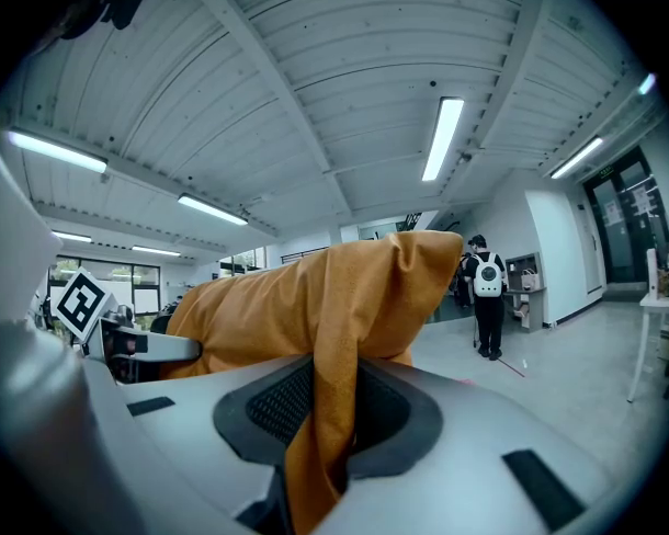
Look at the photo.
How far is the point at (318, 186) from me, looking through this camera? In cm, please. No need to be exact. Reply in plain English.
Seen from the camera, the point at (318, 186) lies at a depth of 252 centimeters.

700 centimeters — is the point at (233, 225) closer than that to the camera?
yes

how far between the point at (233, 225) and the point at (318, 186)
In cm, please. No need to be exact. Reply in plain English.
The vector from the point at (233, 225) to the point at (318, 186) has a length of 208 centimeters.

